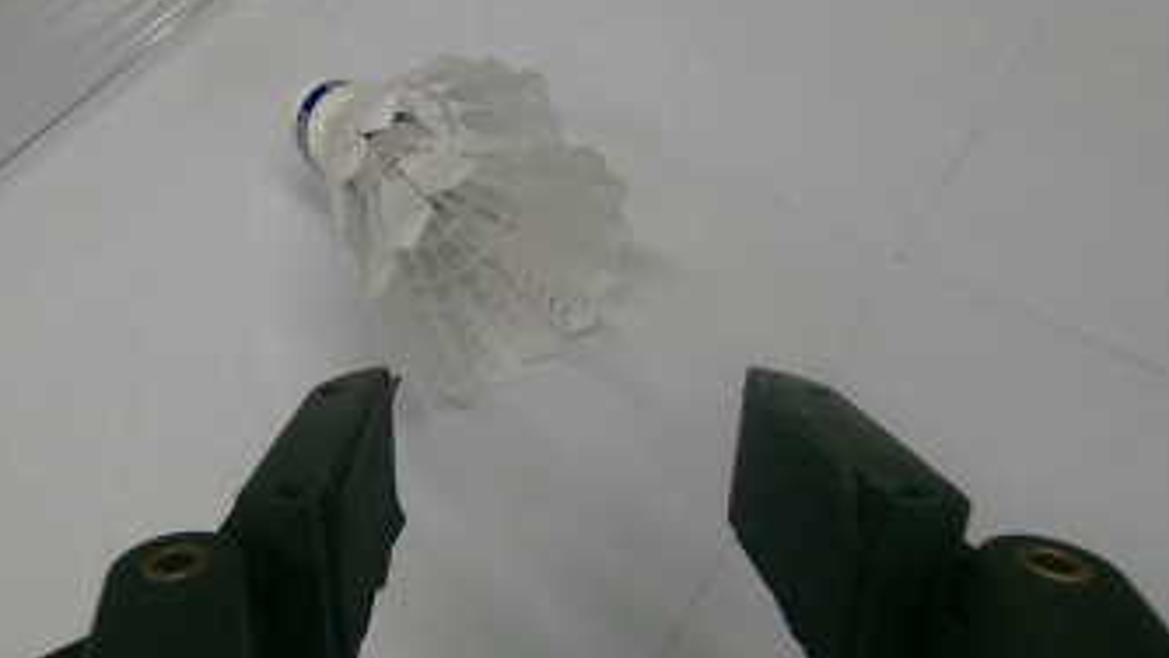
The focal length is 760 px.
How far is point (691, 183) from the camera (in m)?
0.21
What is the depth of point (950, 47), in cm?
22.9
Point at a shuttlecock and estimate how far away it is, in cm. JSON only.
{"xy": [463, 222], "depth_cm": 21.0}
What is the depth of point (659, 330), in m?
0.19
